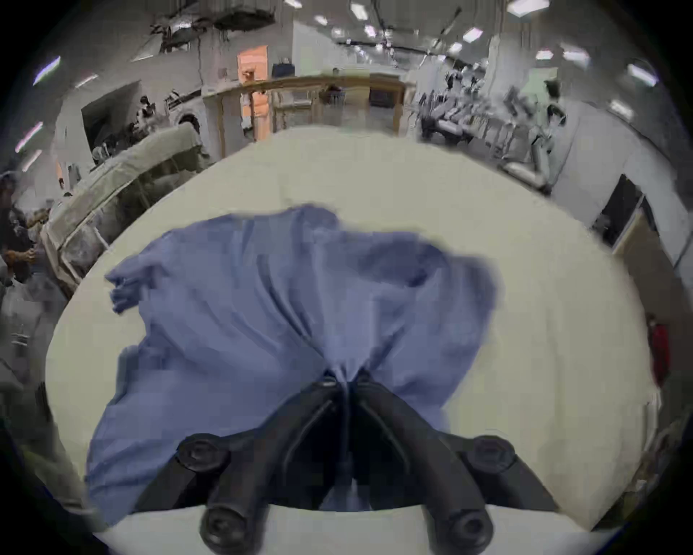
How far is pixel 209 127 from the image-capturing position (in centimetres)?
134.0

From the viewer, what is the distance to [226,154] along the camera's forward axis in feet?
5.30

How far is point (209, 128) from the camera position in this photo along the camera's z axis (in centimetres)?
134.6
